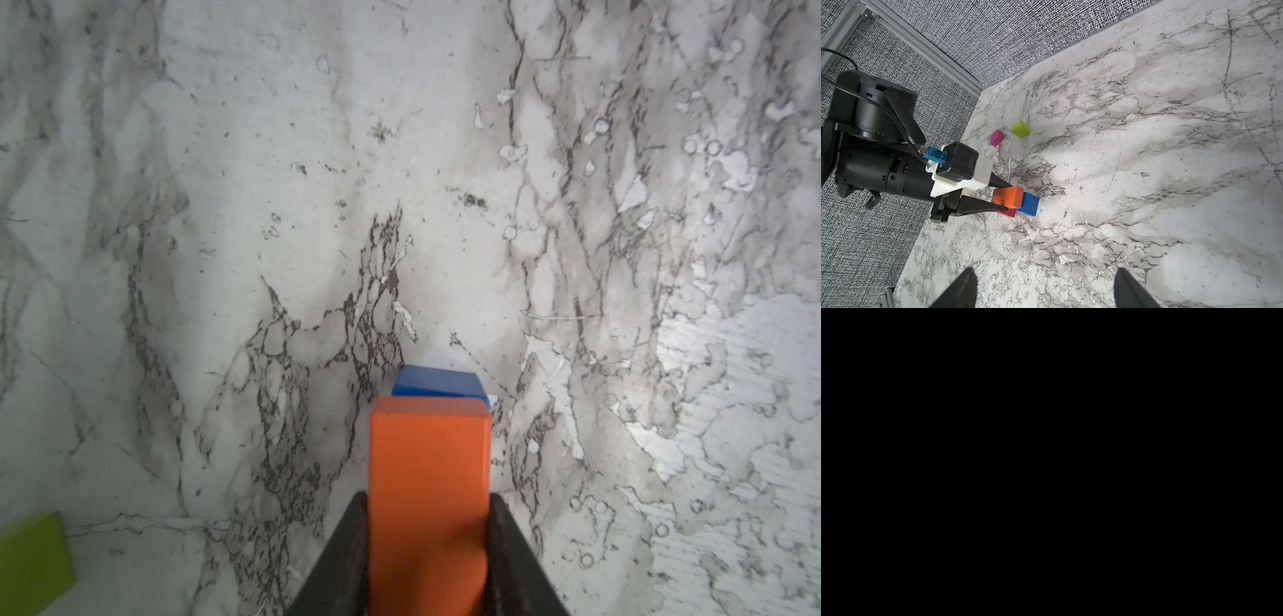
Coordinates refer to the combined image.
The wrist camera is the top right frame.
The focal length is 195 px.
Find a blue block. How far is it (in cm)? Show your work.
Location: (1028, 204)
Opposite edges: (1025, 214), (1032, 195)
Size in pixels = √((1032 − 1025)² + (214 − 195)²) = 20 px
Physical size ≈ 3.1 cm
Depth = focal length × physical size ÷ size in pixels = 195 × 3.1 ÷ 20 = 30.2 cm
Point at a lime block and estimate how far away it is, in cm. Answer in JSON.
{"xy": [1020, 129], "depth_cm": 41.4}
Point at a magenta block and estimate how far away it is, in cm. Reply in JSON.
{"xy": [996, 138], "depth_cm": 49.1}
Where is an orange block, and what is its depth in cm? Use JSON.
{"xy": [1007, 196], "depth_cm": 30.2}
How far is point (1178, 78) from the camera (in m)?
0.245
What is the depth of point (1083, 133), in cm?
31.9
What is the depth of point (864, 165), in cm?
22.4
